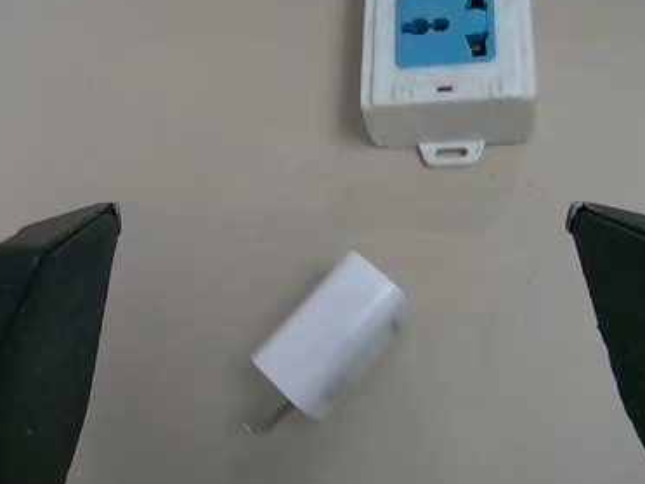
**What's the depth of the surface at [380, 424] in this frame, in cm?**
23.3

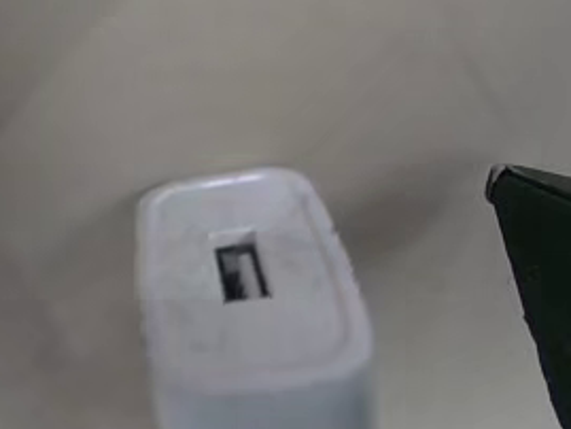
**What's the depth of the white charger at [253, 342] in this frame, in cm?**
8.4

